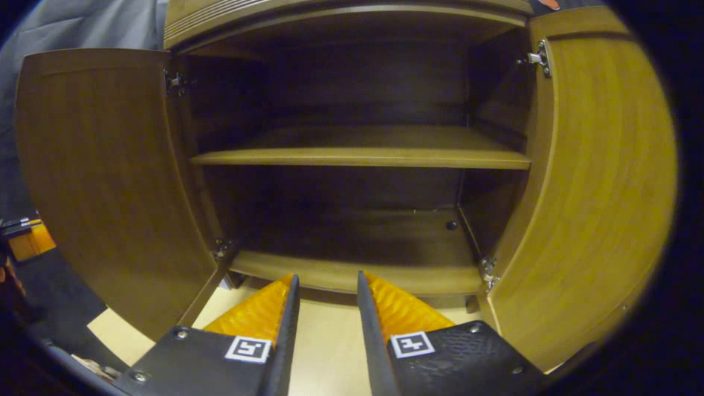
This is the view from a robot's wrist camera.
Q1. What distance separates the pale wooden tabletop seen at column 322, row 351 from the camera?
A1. 0.376 m.

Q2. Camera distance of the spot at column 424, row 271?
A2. 0.463 m.

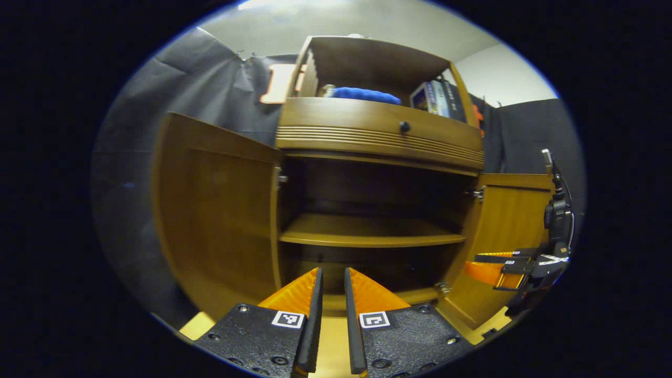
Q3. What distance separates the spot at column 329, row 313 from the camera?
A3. 0.444 m.

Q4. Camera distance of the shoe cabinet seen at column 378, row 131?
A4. 0.339 m.

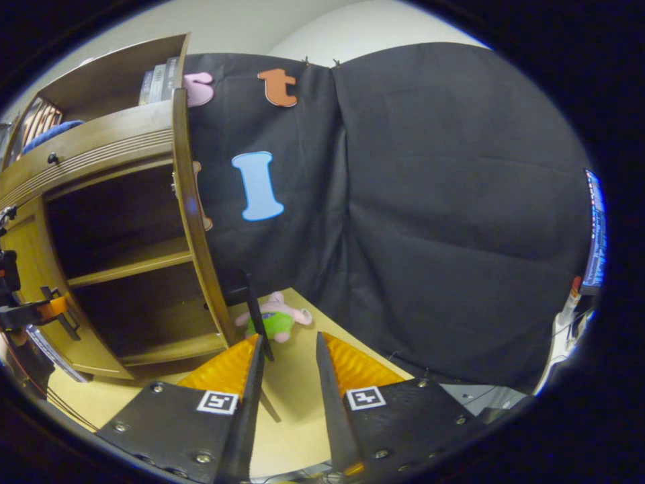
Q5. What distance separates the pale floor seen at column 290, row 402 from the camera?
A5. 0.378 m.

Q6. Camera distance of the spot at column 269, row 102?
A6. 0.773 m.

